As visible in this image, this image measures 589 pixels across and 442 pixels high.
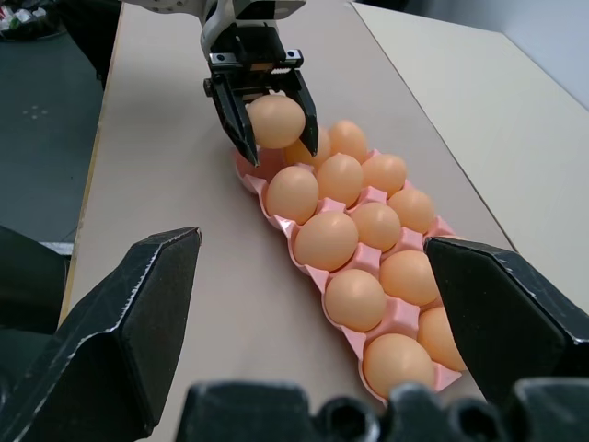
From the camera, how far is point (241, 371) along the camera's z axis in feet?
0.713

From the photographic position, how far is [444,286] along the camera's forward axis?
93mm

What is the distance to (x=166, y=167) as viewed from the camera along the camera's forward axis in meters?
0.306

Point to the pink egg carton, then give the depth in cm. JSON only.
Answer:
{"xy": [398, 313], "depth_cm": 23.4}

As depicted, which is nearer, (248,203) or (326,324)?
(326,324)

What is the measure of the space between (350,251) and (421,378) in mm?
89

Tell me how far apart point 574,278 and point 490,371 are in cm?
34.3

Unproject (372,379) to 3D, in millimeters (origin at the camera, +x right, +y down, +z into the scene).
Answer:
(48, 93, 211)

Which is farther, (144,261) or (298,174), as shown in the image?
(298,174)

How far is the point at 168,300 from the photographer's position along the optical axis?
75 millimetres

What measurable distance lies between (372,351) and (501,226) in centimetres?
22.5

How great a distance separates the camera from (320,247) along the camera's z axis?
24.3cm

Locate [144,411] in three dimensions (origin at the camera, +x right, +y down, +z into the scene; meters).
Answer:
(-0.026, 0.034, 0.064)

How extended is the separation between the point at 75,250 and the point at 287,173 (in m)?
0.156

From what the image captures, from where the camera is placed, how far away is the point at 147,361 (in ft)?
0.211

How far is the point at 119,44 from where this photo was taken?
1.330 ft

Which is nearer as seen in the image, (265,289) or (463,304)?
(463,304)

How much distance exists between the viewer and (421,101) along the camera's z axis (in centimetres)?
48.9
